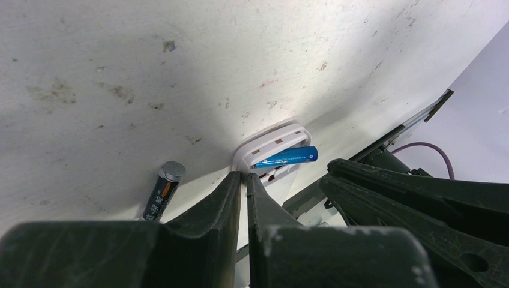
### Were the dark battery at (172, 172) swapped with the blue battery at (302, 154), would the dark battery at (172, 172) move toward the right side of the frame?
yes

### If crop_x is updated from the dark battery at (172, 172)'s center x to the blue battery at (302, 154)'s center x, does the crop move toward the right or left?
right

